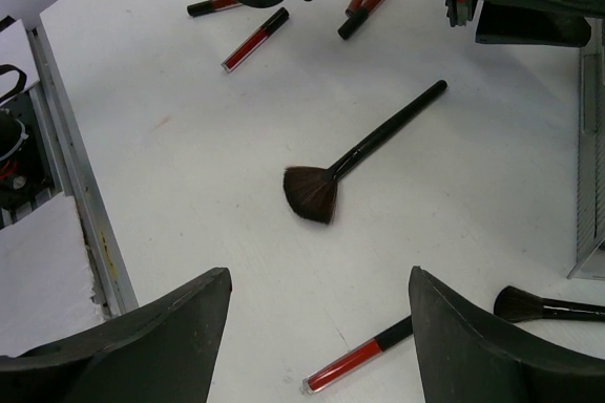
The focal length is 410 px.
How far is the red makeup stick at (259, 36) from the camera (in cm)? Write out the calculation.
Actual span ≈ 10.3 cm
Endpoints: (225, 69), (286, 11)
Apparent span = sqrt((286 - 225)^2 + (69 - 11)^2) = 84 px
Distance = focal length * actual span / apparent span = 410 * 10.3 / 84 = 50.3 cm
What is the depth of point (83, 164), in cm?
51.3
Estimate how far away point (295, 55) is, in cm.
47.4
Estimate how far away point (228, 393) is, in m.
0.342
